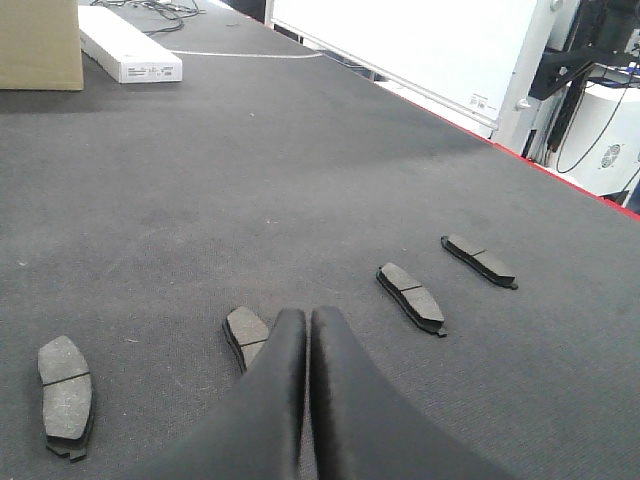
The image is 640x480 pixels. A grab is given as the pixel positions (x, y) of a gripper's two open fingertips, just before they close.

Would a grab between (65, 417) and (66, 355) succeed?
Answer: No

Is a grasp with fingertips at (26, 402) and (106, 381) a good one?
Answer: Yes

